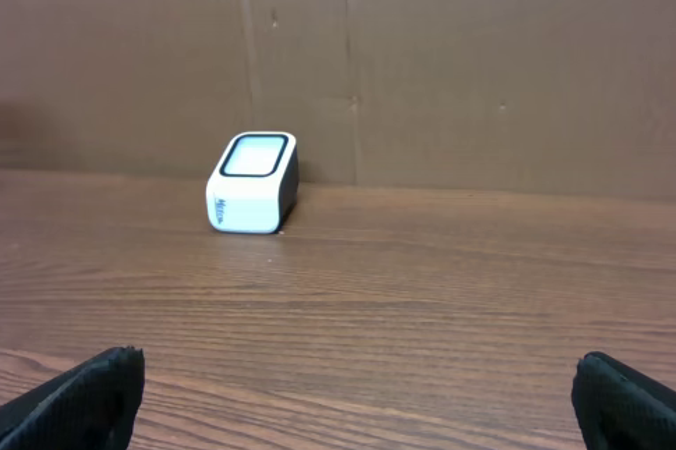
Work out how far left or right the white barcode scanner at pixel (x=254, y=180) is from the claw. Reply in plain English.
Lining my fingers up with the white barcode scanner at pixel (x=254, y=180) takes a sideways move of 123 mm to the left.

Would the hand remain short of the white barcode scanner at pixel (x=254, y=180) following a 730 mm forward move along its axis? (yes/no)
No.

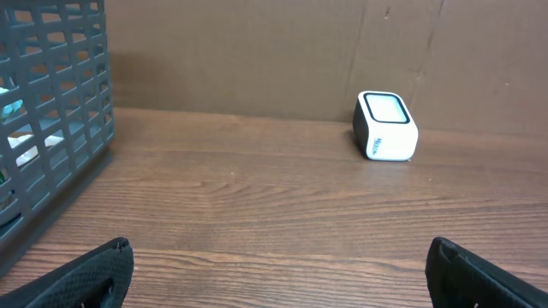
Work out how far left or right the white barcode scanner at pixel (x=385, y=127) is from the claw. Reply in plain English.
Lining my fingers up with the white barcode scanner at pixel (x=385, y=127) takes a sideways move of 186 mm to the right.

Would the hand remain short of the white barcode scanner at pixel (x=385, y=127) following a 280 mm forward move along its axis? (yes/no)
Yes.

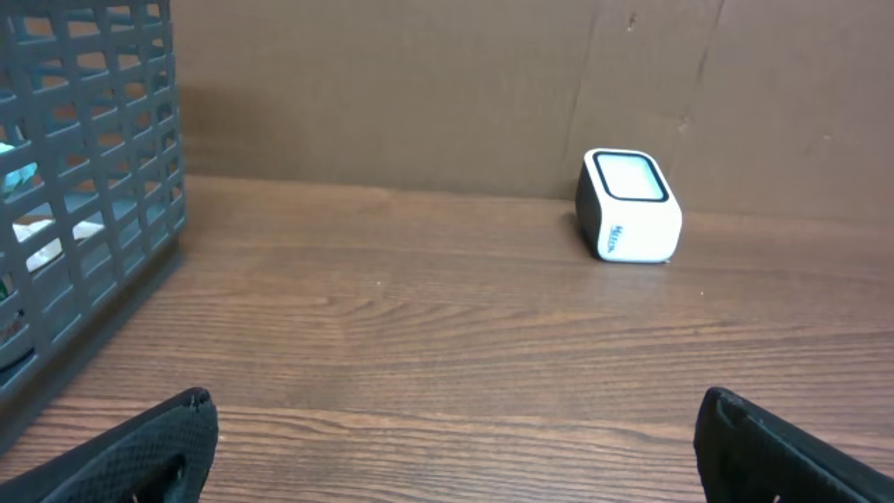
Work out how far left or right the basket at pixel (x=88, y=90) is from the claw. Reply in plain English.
Lining my fingers up with the basket at pixel (x=88, y=90) takes a sideways move of 209 mm to the left.

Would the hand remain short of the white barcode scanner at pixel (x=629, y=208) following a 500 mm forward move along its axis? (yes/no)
No.

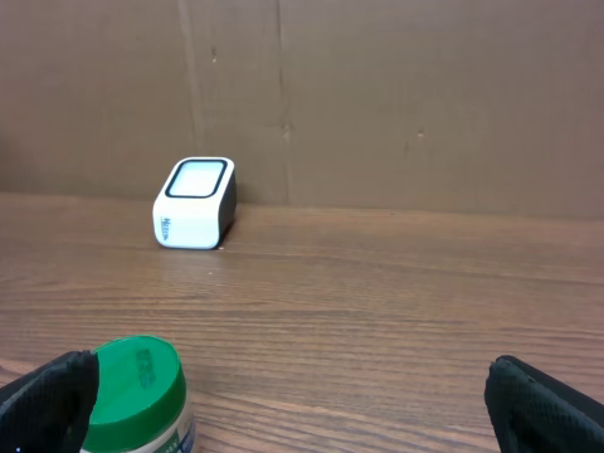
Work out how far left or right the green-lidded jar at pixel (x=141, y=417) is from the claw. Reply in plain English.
Lining my fingers up with the green-lidded jar at pixel (x=141, y=417) takes a sideways move of 80 mm to the left.

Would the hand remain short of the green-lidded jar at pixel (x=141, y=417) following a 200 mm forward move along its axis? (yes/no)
No.

